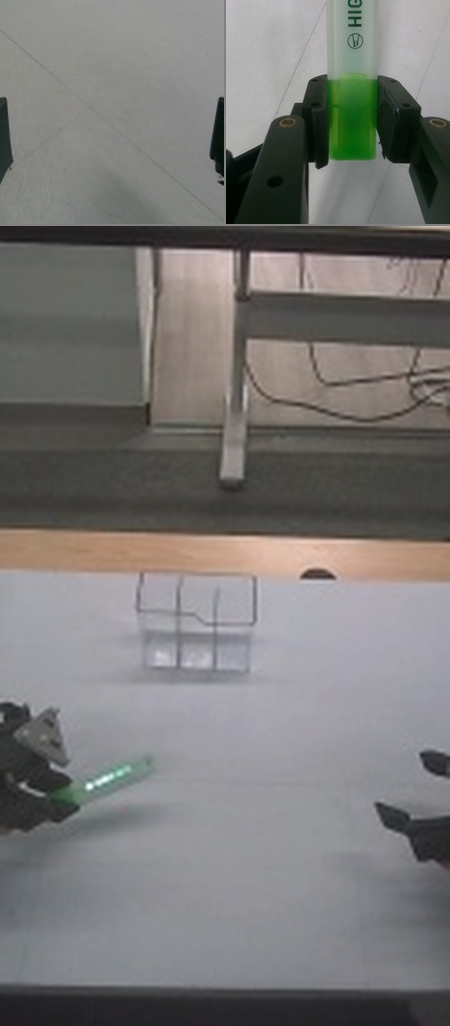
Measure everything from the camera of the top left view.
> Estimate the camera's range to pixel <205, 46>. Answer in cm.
Its depth is about 22.0 centimeters.
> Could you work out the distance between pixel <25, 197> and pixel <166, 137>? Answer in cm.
About 8.6 centimeters, straight-line.
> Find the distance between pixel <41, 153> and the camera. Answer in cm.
It's about 15.9 centimeters away.
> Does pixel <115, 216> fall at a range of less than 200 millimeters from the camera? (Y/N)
Y
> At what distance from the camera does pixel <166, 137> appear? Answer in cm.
About 17.2 centimeters from the camera.
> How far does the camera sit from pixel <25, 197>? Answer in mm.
Roughly 144 millimeters from the viewpoint.
